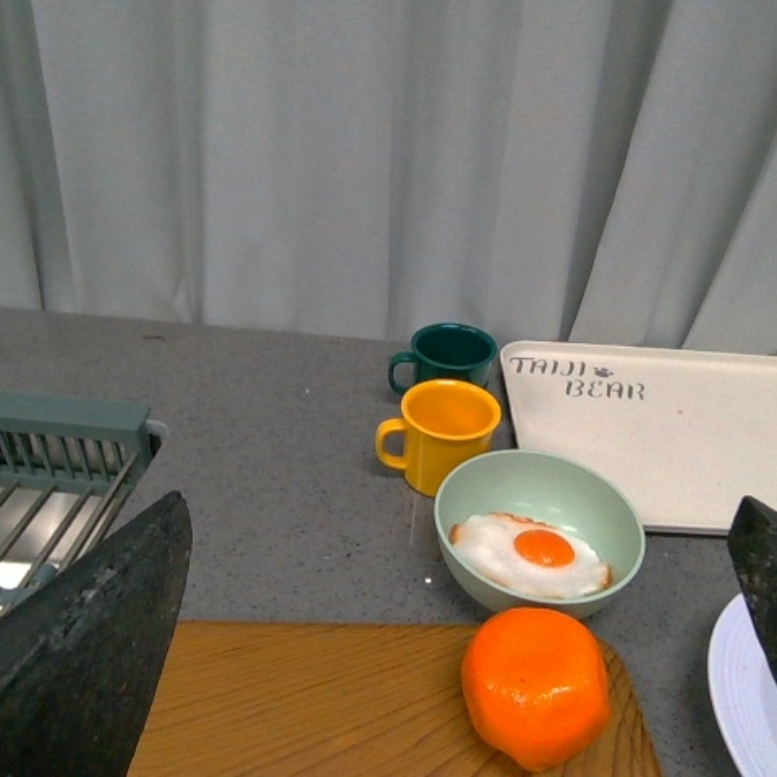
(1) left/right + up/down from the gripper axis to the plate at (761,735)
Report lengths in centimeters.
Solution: Shift 18.0 centimeters right and 25.0 centimeters down.
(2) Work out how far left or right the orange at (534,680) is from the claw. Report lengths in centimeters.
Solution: Roughly 5.7 centimeters right for the orange at (534,680).
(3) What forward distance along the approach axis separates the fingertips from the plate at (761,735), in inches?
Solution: The plate at (761,735): 4.7 inches.
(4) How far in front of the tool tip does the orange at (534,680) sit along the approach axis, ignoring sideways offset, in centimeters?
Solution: I'd say 12.1 centimeters.
